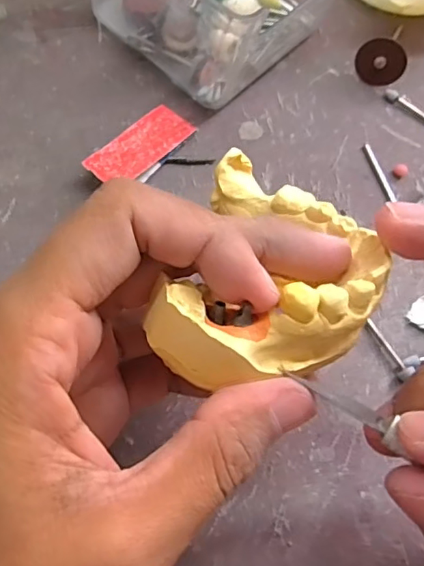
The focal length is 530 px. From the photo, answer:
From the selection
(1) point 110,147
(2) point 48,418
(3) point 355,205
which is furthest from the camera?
(3) point 355,205

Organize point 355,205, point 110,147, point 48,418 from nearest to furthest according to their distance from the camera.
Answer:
point 48,418
point 110,147
point 355,205

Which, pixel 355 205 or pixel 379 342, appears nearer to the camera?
pixel 379 342

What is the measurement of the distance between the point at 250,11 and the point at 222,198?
0.399 feet

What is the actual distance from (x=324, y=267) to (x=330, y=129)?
0.132 metres

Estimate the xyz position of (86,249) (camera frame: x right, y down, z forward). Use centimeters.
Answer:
(-2.7, -0.7, 11.2)

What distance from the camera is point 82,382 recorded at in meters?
0.144

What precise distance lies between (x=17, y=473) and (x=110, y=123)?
0.552 feet

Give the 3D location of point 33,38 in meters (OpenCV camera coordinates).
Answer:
(-0.086, -0.118, 0.239)

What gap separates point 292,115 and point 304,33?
4.6 centimetres

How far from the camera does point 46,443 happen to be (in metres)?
0.112

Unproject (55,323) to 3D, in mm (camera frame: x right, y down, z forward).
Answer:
(-33, 9, 110)

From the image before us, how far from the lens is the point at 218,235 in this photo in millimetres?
120

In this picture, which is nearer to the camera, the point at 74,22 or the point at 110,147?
the point at 110,147

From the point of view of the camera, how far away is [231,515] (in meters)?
0.187

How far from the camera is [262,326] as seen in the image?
0.432 ft

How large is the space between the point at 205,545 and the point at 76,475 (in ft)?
0.280

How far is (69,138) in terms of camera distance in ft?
0.739

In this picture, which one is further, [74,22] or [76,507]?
[74,22]

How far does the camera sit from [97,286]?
0.377ft

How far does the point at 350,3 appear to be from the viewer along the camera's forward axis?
0.282 m

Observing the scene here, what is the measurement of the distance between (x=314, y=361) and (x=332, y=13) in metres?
0.215

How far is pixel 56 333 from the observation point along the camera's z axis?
110mm
